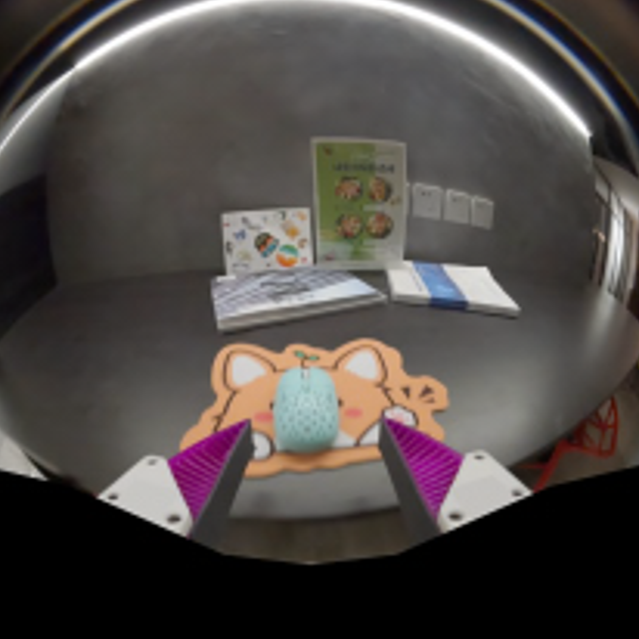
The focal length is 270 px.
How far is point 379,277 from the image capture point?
0.630m

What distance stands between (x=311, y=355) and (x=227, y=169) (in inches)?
20.10

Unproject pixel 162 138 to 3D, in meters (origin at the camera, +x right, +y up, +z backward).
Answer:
(-0.399, 0.470, -0.487)

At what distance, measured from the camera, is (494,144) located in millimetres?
558

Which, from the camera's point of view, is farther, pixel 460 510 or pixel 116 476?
pixel 116 476

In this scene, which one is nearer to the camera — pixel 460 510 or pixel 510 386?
pixel 460 510

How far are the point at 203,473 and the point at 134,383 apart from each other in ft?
0.857

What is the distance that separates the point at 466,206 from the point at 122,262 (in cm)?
101.7

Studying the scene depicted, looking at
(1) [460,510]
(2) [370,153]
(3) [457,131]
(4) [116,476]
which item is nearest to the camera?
(1) [460,510]

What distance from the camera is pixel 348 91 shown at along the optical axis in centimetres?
48.9

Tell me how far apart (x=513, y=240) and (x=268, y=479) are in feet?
3.150

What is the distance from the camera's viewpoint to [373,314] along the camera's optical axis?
464 millimetres

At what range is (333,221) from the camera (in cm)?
58.2

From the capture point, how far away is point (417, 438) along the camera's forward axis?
0.123 meters

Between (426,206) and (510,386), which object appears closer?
(510,386)

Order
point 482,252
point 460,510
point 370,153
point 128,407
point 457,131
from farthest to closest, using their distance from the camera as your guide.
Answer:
point 482,252, point 457,131, point 370,153, point 128,407, point 460,510

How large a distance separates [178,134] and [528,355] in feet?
2.936

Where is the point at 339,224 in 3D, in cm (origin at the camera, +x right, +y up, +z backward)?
(4.7, 21.3, -58.7)

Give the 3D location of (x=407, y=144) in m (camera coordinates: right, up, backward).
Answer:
(0.233, 0.453, -0.568)

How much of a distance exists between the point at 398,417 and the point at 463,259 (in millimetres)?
660

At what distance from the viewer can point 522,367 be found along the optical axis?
323 millimetres

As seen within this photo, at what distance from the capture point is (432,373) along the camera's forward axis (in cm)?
32.2

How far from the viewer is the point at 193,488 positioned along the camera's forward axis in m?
0.081
